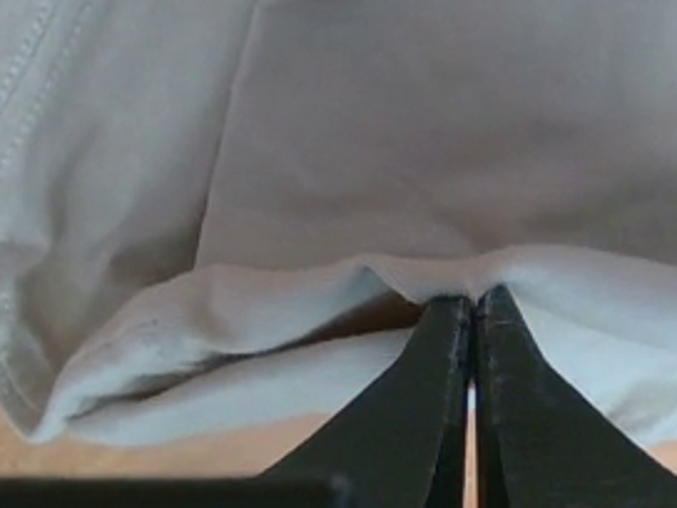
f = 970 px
<question>What distance is there between point (675,324) and point (309,397)? (in centimeters) Leave out the unit.</question>
<answer>8.6</answer>
<question>What distance separates point (307,262) from the camera? (in centimeters) Leave out the unit.</question>
<answer>25.7</answer>
<question>From the camera, how far is point (312,160)? (in centimeters) Leave out the unit.</question>
<answer>24.8</answer>
<question>Quick one: depth of point (260,332)? (in centimeters) Leave out the unit.</question>
<answer>21.5</answer>
